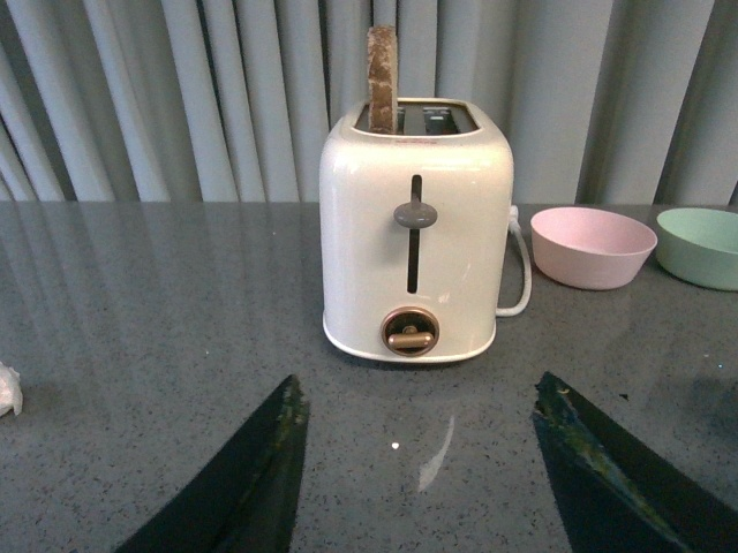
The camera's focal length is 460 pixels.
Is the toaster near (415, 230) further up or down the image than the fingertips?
The toaster near (415, 230) is further up in the image.
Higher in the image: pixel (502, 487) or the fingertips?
The fingertips are higher in the image.
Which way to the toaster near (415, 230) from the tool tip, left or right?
To grasp the toaster near (415, 230), the jaws have to slide right.
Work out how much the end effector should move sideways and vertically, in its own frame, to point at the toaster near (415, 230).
The sideways and vertical offset from the gripper's axis to the toaster near (415, 230) is 19 mm right and 41 mm down.
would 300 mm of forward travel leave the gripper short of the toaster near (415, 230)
no
